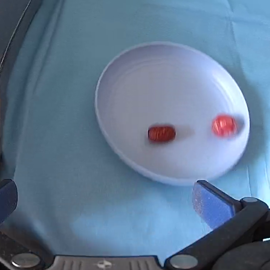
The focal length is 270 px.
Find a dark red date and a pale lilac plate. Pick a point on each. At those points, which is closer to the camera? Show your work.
Dark red date: at (161, 134), depth ≈ 29.5 cm
Pale lilac plate: at (172, 78), depth ≈ 34.6 cm
Depths: 29.5 < 34.6
Answer: dark red date
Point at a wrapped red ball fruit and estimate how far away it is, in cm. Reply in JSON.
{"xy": [223, 125], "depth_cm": 29.8}
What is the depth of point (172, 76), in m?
0.347
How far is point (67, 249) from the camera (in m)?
0.249
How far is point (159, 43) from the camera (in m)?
0.352
